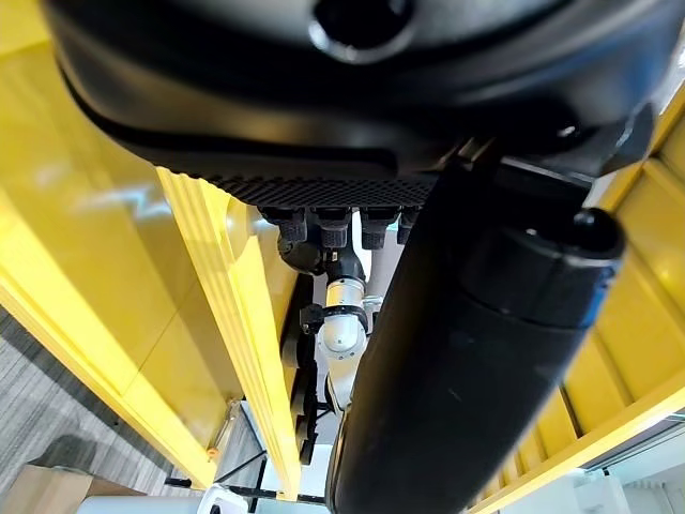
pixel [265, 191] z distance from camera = 3.3 inches
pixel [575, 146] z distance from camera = 2.5 inches
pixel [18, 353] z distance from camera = 27.3 inches
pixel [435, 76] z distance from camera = 2.1 inches
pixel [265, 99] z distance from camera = 2.5 inches
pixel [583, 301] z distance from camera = 2.5 inches
